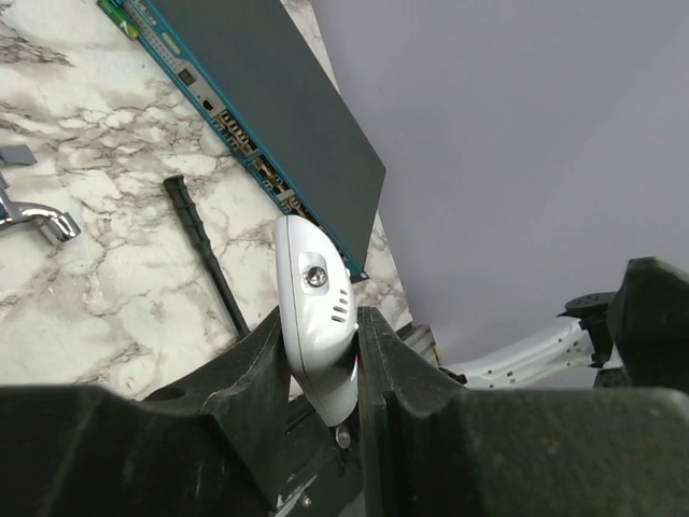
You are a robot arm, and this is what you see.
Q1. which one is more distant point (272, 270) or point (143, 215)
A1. Point (272, 270)

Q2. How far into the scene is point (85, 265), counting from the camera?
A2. 13.3 inches

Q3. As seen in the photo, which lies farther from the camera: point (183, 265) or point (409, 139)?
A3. Point (409, 139)

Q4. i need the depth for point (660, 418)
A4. 1.4 inches

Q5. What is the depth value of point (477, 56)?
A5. 29.8 inches

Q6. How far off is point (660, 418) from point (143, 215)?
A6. 16.8 inches

